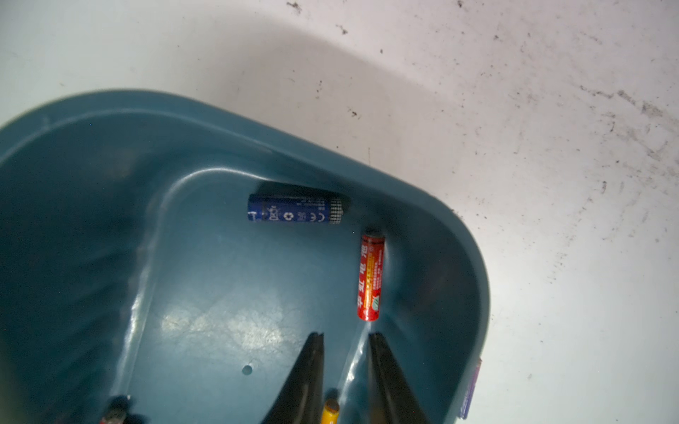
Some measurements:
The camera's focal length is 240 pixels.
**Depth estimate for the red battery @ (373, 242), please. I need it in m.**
About 0.137 metres.

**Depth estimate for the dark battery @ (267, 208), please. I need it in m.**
About 0.122 metres.

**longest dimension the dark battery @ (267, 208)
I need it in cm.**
4.9 centimetres.

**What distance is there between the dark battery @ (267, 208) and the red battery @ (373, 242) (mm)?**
About 61 millimetres apart.

